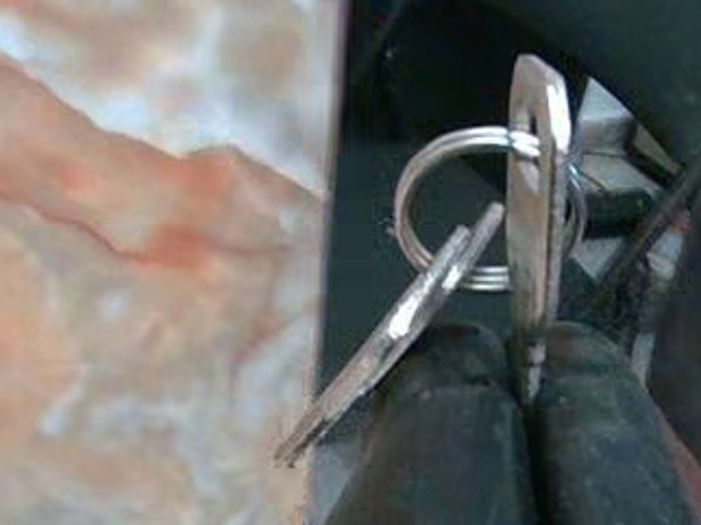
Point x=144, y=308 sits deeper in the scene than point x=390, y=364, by 242 mm.
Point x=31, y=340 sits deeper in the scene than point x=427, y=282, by 214 mm.
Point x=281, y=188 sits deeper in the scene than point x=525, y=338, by 255 mm.
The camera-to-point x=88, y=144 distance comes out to 278 mm.
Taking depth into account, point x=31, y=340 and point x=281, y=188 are 103 mm apart.
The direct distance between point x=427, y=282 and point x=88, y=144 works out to 213 mm.
